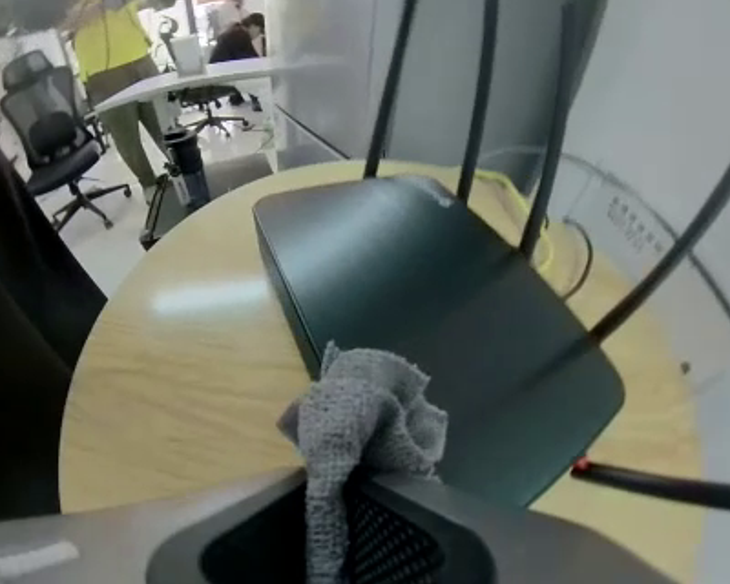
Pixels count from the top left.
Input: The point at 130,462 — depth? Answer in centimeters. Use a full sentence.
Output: The z-distance from the camera to the point at 130,462 is 10.4 centimeters.
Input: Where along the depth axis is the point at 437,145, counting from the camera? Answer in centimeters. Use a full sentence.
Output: The point at 437,145 has a depth from the camera of 49.3 centimeters.
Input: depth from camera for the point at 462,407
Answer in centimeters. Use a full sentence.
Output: Along the camera's viewing axis, the point at 462,407 is 11.8 centimeters out.
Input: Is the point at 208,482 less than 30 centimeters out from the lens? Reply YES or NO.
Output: YES
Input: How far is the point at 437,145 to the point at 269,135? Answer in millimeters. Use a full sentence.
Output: As the crow flies, the point at 437,145 to the point at 269,135 is 2448 millimeters.
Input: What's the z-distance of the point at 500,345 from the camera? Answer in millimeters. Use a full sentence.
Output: From the viewpoint of this photo, the point at 500,345 is 144 millimeters away.
